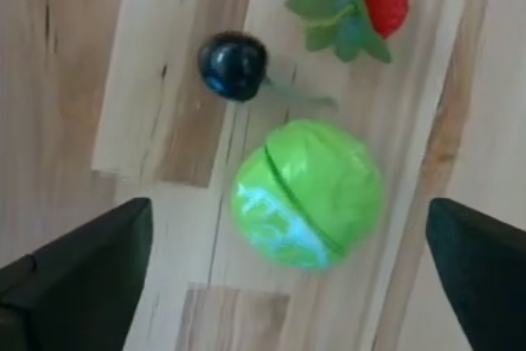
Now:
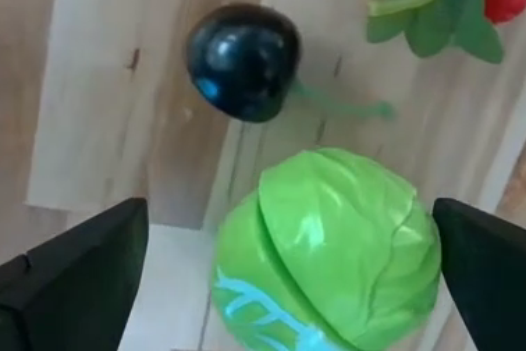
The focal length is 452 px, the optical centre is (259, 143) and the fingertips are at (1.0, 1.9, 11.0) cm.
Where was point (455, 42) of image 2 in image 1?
[364, 50]
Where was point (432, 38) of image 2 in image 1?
[349, 48]
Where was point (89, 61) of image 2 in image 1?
[135, 74]
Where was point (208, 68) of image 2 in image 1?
[211, 70]
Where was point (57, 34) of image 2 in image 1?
[116, 55]
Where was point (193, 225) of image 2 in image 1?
[202, 184]
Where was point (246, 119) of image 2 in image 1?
[236, 99]
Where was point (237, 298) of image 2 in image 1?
[250, 200]
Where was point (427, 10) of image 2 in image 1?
[342, 30]
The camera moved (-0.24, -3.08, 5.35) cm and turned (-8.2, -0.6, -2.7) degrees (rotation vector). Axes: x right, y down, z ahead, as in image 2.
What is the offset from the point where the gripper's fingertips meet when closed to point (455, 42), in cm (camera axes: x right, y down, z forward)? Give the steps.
Match in image 1: (364, 50)
Lens distortion: small
Without the rotation = (364, 50) rotated by (8.2, 0.6, 2.7) degrees = (379, -15)
Parallax in x = 379 − 455 = -76 px
Pixels from centre = 379 − 259 = 120 px
Depth = (focal length × move right − pixels from centre × move ahead) ÷ parallax = (452 × (-0.24) − 120 × 5.35) ÷ (-76) = (-108.48 − 642) ÷ (-76) = -750.48 ÷ (-76) = 9.9 cm
Right of the camera = (x − centre x) × depth ÷ focal length = (455 − 259) × 9.9 ÷ 452 = 4.3 cm
Down from the camera = (y − centre y) × depth ÷ focal length = (42 − 143) × 9.9 ÷ 452 = -2.2 cm
From the fingertips = (right, down, depth) − fingertips = (4.3, -2.2, 9.9) − (1.0, 1.9, 11.0) = (3.3, -4.1, -1.1) cm
Between the fingers? no
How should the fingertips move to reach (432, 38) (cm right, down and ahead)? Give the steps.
Match in image 1: (349, 48)
Lens distortion: small
Without the rotation = (349, 48) rotated by (8.2, 0.6, 2.7) degrees = (364, -18)
Parallax in x = 364 − 432 = -68 px
Pixels from centre = 364 − 259 = 105 px
Depth = (focal length × move right − pixels from centre × move ahead) ÷ parallax = (452 × (-0.24) − 105 × 5.35) ÷ (-68) = (-108.48 − 561.75) ÷ (-68) = -670.23 ÷ (-68) = 9.9 cm
Right of the camera = (x − centre x) × depth ÷ focal length = (432 − 259) × 9.9 ÷ 452 = 3.8 cm
Down from the camera = (y − centre y) × depth ÷ focal length = (38 − 143) × 9.9 ÷ 452 = -2.3 cm
From the fingertips = (right, down, depth) − fingertips = (3.8, -2.3, 9.9) − (1.0, 1.9, 11.0) = (2.8, -4.2, -1.1) cm
Between the fingers? no
